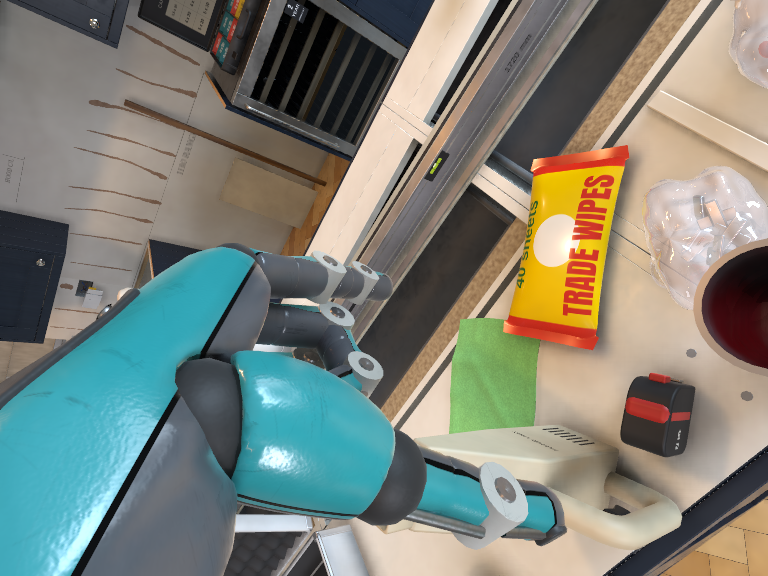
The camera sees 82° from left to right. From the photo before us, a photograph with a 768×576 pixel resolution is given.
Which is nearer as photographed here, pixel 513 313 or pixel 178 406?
pixel 178 406

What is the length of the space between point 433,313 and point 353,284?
83.9 cm

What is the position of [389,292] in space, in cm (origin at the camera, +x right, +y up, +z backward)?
(0.2, -0.1, -13.7)

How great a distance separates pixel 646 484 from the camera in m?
0.481

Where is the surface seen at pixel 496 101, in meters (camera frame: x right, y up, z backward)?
(0.184, 0.305, -0.717)

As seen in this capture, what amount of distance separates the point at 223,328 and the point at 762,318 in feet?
1.633

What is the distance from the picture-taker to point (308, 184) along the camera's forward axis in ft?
9.971

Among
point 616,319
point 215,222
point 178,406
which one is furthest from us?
point 215,222

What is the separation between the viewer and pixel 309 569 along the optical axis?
0.877m

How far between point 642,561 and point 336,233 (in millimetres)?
827

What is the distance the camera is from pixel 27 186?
2327 mm

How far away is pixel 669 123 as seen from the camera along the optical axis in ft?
1.718

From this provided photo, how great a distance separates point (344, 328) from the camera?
11.3cm

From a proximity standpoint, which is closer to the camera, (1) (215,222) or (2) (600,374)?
(2) (600,374)

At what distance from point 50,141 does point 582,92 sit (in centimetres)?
257.5

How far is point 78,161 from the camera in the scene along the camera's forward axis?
7.740 feet

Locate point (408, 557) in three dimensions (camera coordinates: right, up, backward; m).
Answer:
(0.040, -0.445, -0.723)

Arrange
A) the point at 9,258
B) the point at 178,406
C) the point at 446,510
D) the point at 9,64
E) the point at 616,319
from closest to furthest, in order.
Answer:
the point at 178,406 → the point at 446,510 → the point at 616,319 → the point at 9,64 → the point at 9,258

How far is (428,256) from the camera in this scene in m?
0.991

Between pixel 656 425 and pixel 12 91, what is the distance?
2.814 meters

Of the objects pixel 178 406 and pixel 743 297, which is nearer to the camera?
pixel 178 406

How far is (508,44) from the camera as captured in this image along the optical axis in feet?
2.159

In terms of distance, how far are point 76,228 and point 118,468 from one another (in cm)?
309.7
